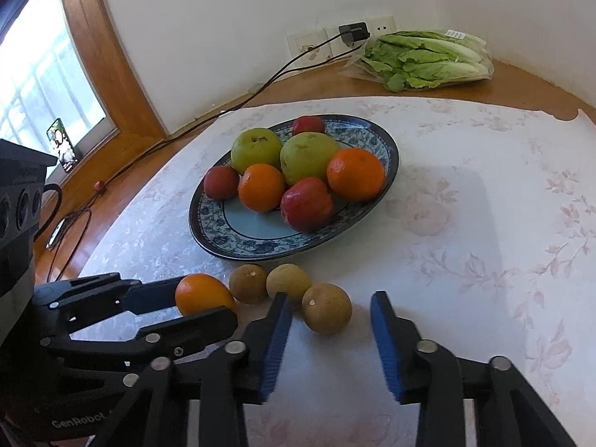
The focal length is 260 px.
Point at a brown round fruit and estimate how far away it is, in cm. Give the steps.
Position in the image: (247, 279)
Opposite edges: (247, 304), (248, 264)
Apparent span = sqrt((248 - 247)**2 + (304 - 264)**2) = 40 px
Real span ~ 2.2 cm
Depth = focal length * real span / apparent span = 260 * 2.2 / 40 = 14.3 cm
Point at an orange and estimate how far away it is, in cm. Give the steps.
Position in the image: (356, 174)
Opposite edges: (329, 161), (382, 186)
Apparent span = sqrt((382 - 329)**2 + (186 - 161)**2) = 59 px
Real span ~ 3.5 cm
Depth = focal length * real span / apparent span = 260 * 3.5 / 59 = 15.4 cm
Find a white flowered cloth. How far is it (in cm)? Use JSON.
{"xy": [510, 236], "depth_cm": 13.2}
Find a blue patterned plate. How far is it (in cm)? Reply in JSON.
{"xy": [231, 232], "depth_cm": 18.0}
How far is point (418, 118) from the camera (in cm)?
24.0
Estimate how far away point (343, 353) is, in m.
0.116
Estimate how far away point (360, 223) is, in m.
0.166
